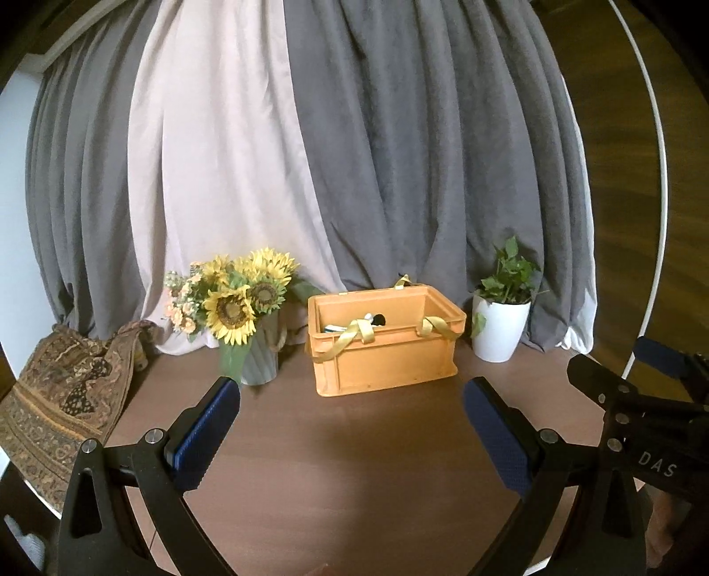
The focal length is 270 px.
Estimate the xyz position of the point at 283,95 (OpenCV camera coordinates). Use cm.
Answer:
(-15.8, -47.8, 48.7)

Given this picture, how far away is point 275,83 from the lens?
0.465 m

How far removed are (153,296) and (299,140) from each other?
1.834 feet

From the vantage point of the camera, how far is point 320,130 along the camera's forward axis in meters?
0.511

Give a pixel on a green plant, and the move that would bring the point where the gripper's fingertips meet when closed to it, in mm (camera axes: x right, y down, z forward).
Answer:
[501, 324], offset (317, 14, 384)

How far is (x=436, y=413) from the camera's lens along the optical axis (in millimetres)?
445

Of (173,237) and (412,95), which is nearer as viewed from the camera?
(412,95)

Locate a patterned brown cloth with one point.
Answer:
(62, 399)

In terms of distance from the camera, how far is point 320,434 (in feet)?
1.373

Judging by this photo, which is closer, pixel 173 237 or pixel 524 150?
pixel 524 150

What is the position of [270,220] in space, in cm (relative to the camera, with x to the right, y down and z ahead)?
(-17.6, -17.6, 56.3)

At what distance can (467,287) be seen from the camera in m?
0.734

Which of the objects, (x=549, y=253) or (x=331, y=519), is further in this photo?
(x=549, y=253)

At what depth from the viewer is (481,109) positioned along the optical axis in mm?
468

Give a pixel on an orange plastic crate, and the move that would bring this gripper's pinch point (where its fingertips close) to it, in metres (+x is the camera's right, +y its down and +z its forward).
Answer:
[390,359], offset (0.073, 0.073, 0.363)

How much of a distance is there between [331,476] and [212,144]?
2.205 ft

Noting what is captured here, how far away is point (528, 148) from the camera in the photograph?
0.445 meters

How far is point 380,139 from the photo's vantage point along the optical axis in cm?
50.1

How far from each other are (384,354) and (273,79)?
0.656 m
